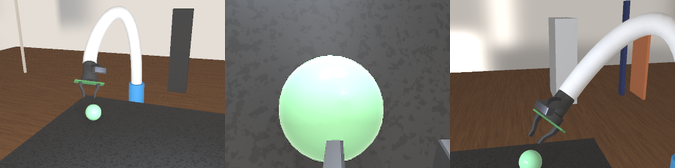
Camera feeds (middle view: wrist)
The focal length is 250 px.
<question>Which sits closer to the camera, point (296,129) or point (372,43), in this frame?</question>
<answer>point (296,129)</answer>
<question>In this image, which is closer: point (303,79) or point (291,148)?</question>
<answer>point (303,79)</answer>
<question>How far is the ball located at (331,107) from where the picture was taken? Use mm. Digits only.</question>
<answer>129</answer>
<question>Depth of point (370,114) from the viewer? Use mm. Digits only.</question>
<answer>138</answer>
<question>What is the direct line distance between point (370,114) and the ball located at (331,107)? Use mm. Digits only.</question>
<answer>23</answer>
